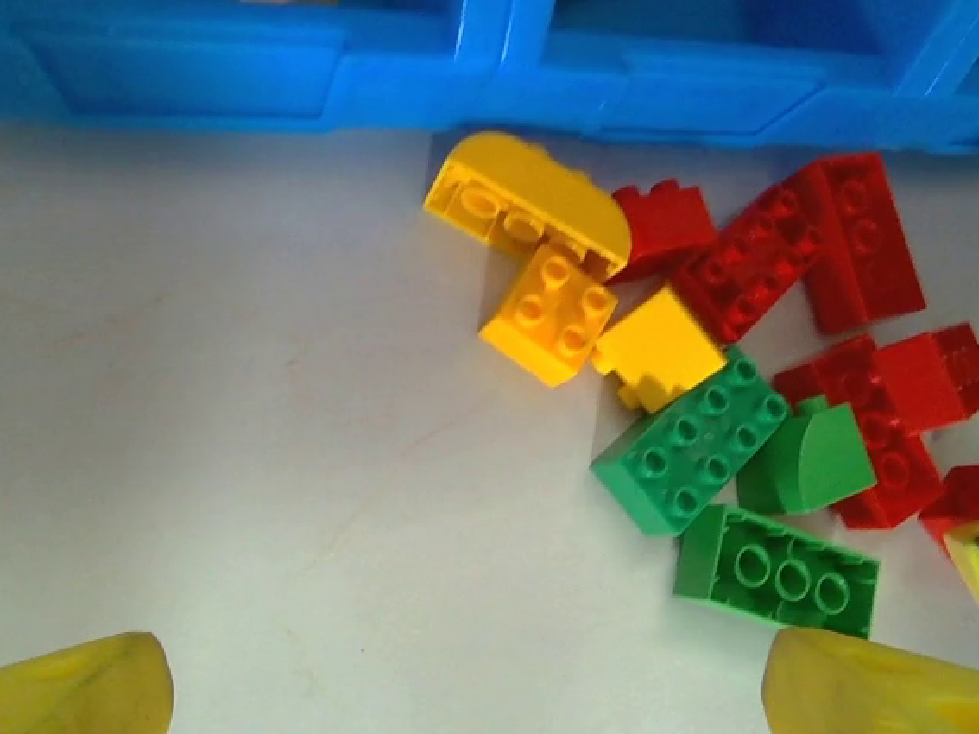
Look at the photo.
Would a hand coming straight in from the left edge of the frame pass the yellow lego at (498, 189)'s horizontal position before reaching the yellow brick at (658, 353)'s?
A. yes
B. no
=> A. yes
If I flick the yellow brick at (658, 353) sideways toward whichever left-or-right border of the image is farthest, does it go left or right?
A. right
B. left
=> B. left
With y pointing up, when moving the mouse from the yellow brick at (658, 353) to the yellow lego at (498, 189), is the vertical offset negative or positive?
A. negative
B. positive
=> B. positive
